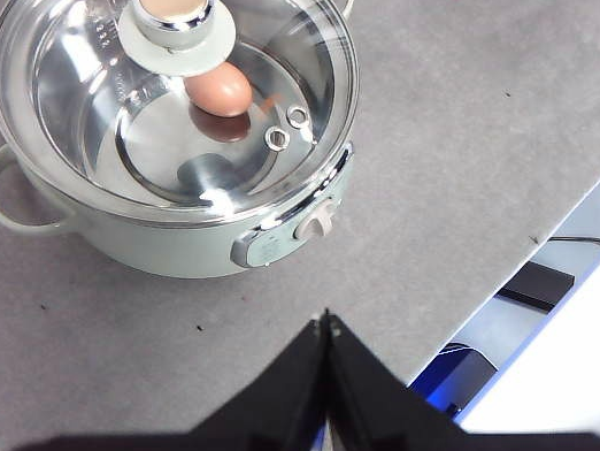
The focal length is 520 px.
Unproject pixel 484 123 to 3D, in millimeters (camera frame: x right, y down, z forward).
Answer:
(190, -105, 531)

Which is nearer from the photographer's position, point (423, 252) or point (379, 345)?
point (379, 345)

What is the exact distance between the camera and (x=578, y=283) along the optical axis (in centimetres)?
49.1

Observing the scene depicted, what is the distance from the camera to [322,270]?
0.47 meters

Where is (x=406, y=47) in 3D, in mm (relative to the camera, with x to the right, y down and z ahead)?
(114, -191, 556)

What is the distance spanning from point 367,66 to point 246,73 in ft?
0.48

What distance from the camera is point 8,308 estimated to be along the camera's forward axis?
0.43 m

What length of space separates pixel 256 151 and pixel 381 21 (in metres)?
0.23

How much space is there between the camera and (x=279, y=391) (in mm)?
91

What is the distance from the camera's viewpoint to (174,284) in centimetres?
45.0

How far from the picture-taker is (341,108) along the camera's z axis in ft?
1.23

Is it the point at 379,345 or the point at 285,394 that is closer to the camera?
the point at 285,394

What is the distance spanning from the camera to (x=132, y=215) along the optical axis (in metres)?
0.32

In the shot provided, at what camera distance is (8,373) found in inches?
16.41

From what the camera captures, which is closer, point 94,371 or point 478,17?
point 94,371

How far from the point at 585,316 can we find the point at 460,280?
0.402ft

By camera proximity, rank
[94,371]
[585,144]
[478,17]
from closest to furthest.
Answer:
1. [94,371]
2. [585,144]
3. [478,17]

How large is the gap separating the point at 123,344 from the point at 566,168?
0.45m

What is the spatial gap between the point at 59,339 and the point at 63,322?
0.54 inches

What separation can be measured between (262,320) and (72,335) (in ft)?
0.49

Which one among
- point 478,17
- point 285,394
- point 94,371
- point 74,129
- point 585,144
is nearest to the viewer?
point 285,394

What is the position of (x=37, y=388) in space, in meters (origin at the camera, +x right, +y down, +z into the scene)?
(-0.202, 0.126, 0.414)

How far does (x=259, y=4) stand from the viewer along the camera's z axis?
418mm
